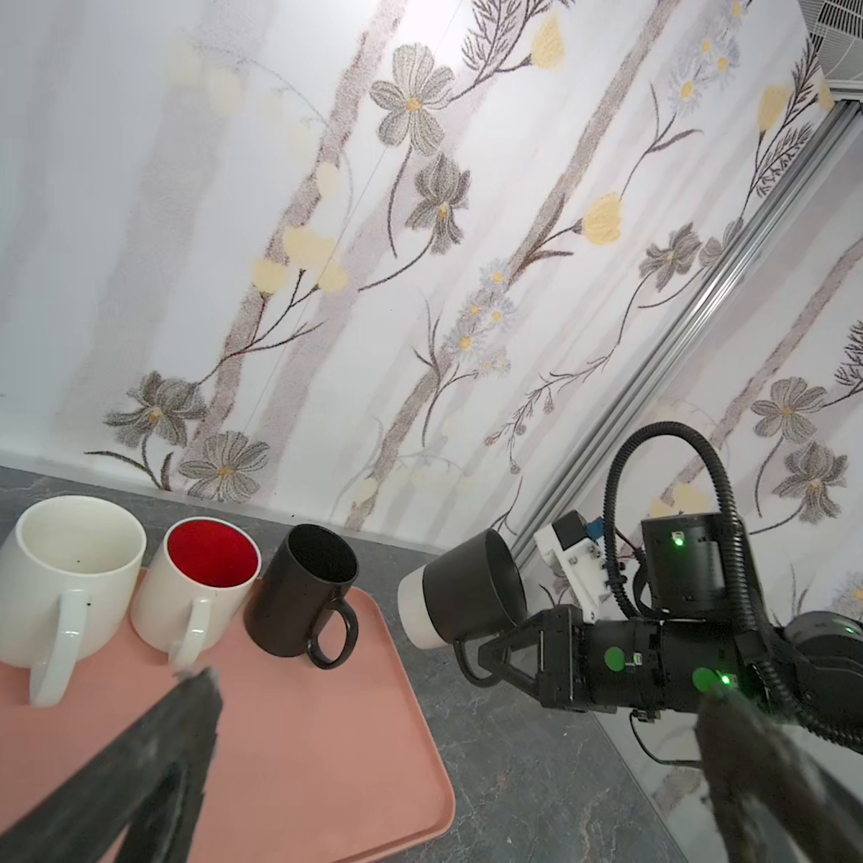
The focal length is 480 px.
> Left or right: which way must the jaws travel to line up with the pink tray at (327, 783)? Reply in plain English.
Left, judging by the image.
> Would the gripper still be short of the white mug at (54, 591) after advancing 45 centimetres in the direction it points? (yes/no)
no
> What is the projected distance from the fingertips to the pink tray at (327, 783) along the approach direction, in centimetres? Reply in plain English.
About 17.7 centimetres, forward only.
